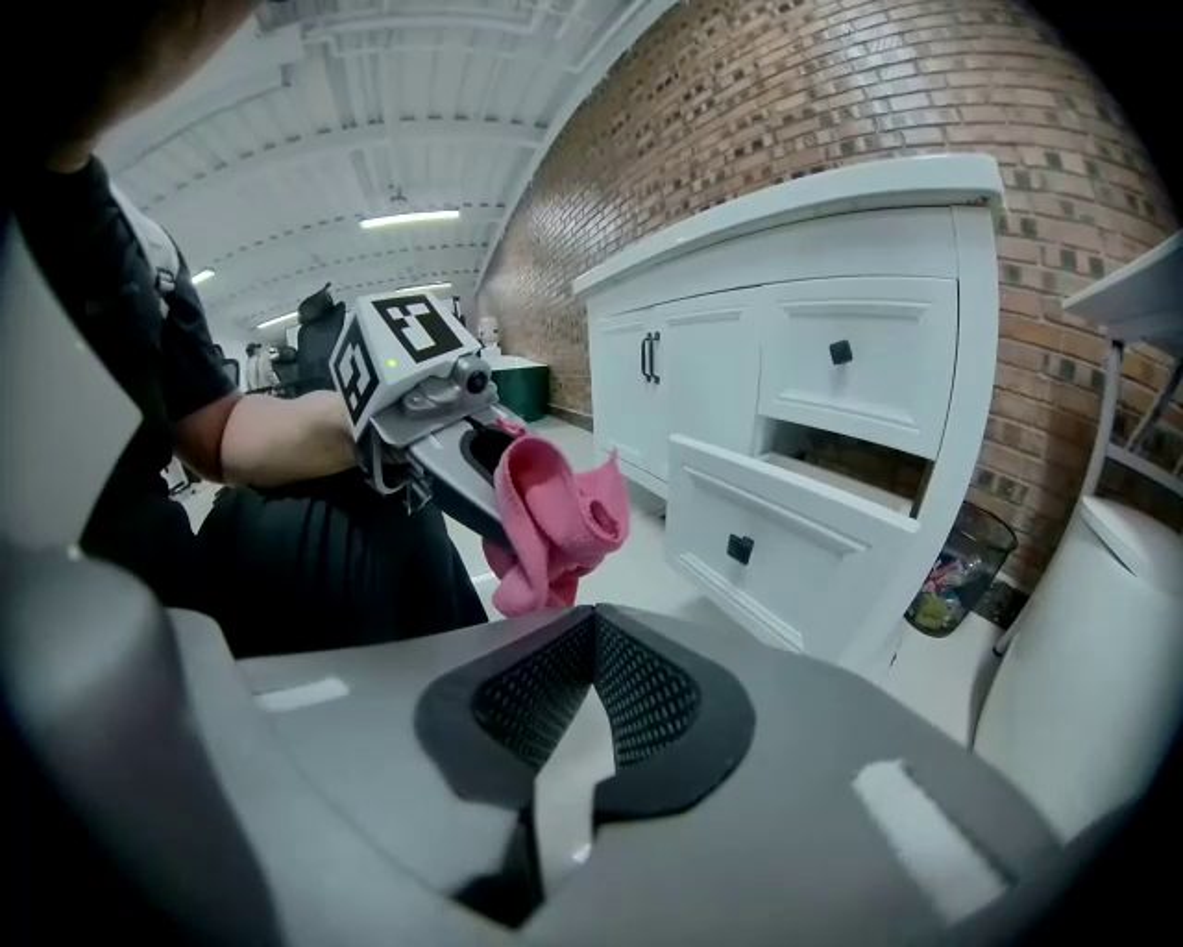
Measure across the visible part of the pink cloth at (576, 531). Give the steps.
True span ≈ 6.3 cm
Opposite edges: (502, 519), (626, 539)
Span in the image = √((626 - 502)² + (539 - 519)²) = 126 px
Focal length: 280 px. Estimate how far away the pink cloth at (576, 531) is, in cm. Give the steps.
Distance = focal length · true span / span in the image = 280 · 6.3 / 126 = 14.0 cm
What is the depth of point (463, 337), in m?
0.18
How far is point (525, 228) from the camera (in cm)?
240.2
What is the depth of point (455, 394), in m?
0.17
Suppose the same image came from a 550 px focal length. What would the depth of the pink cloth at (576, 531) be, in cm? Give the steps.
Distance = focal length · true span / span in the image = 550 · 6.3 / 126 = 27.5 cm
